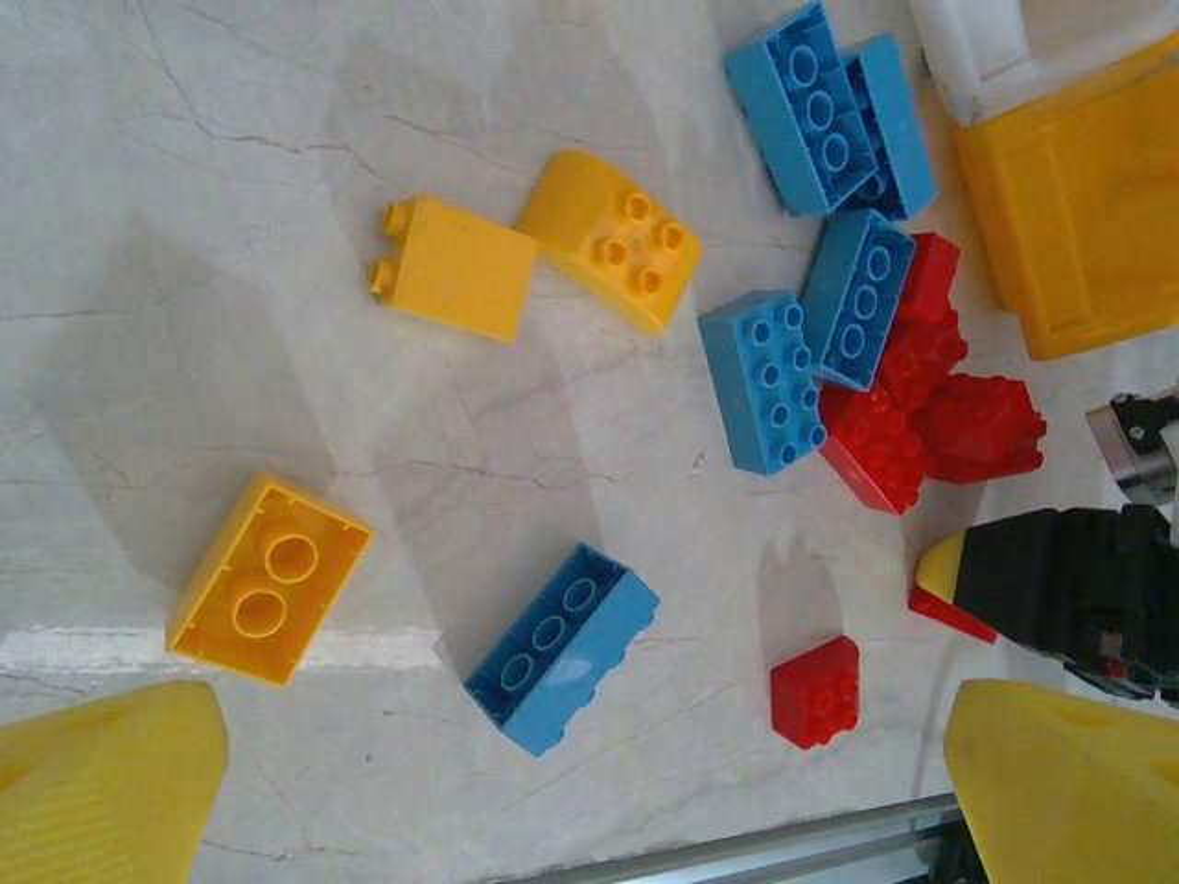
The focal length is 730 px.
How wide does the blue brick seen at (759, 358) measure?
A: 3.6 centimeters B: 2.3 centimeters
A: 3.6 centimeters
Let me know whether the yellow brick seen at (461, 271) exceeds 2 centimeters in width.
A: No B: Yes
B: Yes
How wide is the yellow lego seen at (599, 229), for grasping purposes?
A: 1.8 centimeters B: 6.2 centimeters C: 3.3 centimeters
C: 3.3 centimeters
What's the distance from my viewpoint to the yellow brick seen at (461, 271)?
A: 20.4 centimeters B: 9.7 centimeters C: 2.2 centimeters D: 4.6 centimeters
A: 20.4 centimeters
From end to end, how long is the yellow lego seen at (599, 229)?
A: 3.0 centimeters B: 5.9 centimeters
B: 5.9 centimeters
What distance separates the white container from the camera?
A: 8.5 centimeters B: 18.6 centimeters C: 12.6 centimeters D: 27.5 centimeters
D: 27.5 centimeters
